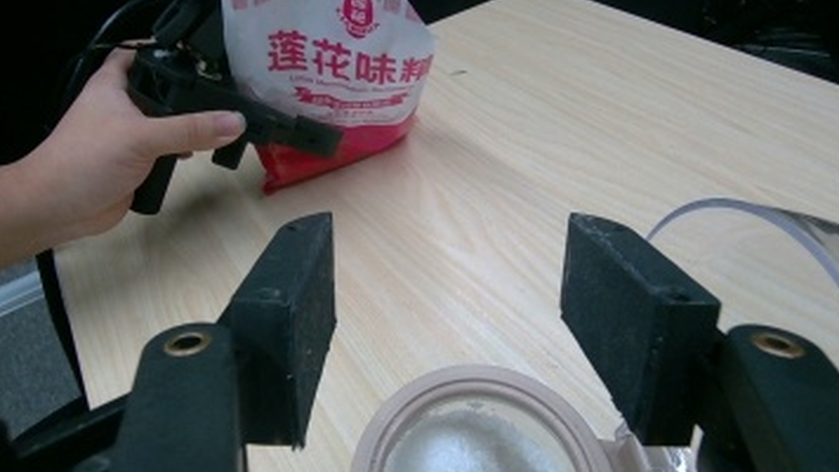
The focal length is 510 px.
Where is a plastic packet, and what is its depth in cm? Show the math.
Pixel: (328, 43)
Edges: (231, 68), (417, 17)
Size in the image = √((417 − 231)² + (68 − 17)²) = 193 px
Physical size ≈ 11.9 cm
Distance from the camera = focal length × physical size / size in the image = 510 × 11.9 / 193 = 31.4 cm
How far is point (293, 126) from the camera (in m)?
0.34
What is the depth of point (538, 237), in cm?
34.0
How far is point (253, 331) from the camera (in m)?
0.07
